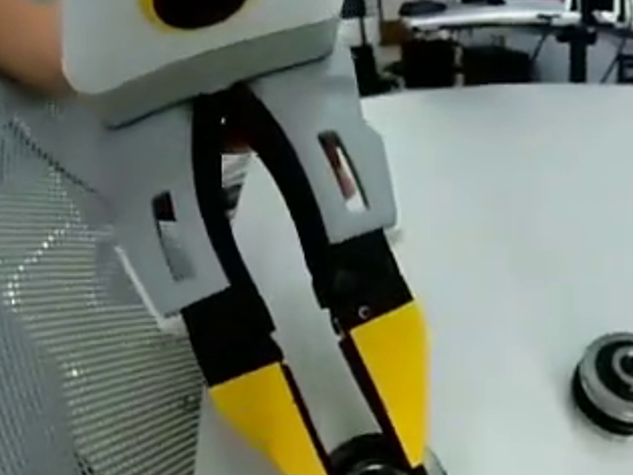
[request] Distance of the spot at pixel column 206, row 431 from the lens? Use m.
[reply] Roughly 0.161m from the viewpoint.
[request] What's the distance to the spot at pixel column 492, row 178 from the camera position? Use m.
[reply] Roughly 0.289m.
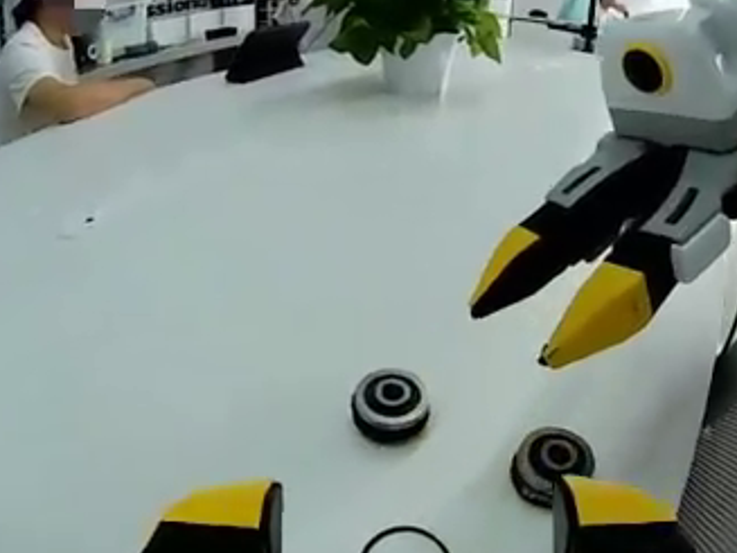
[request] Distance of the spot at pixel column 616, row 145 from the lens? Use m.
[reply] Roughly 0.221m from the viewpoint.
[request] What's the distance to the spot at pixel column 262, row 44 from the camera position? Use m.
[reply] Roughly 0.982m.
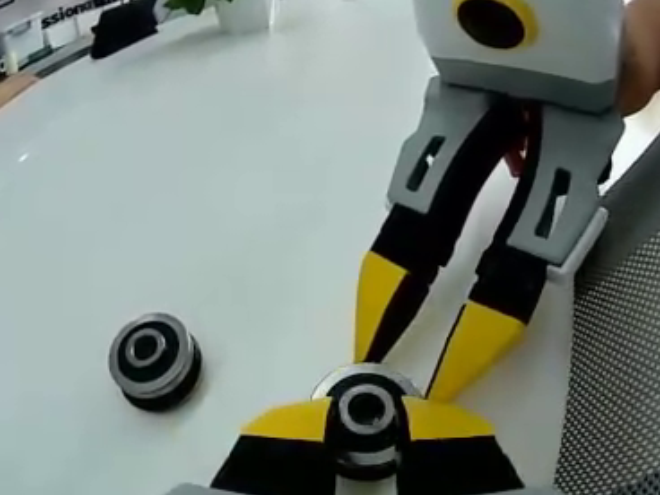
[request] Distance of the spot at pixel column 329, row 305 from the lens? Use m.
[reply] Roughly 0.182m from the viewpoint.
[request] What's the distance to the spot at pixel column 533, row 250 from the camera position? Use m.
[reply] Roughly 0.115m.
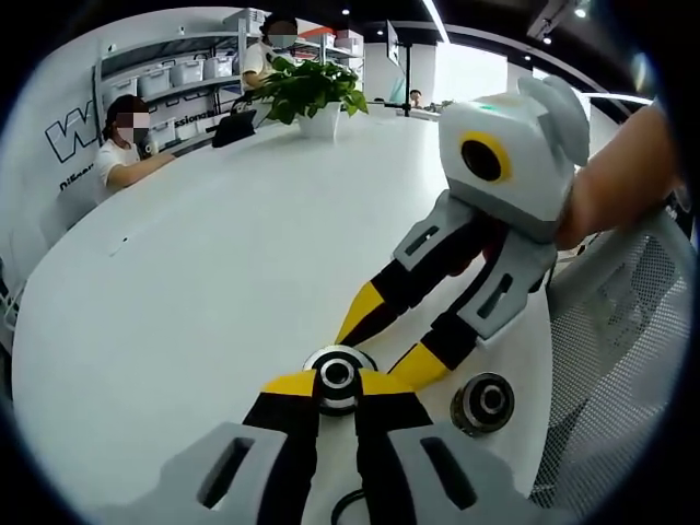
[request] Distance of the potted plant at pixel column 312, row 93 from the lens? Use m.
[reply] Roughly 0.532m from the viewpoint.
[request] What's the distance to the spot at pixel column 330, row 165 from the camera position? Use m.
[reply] Roughly 0.449m.
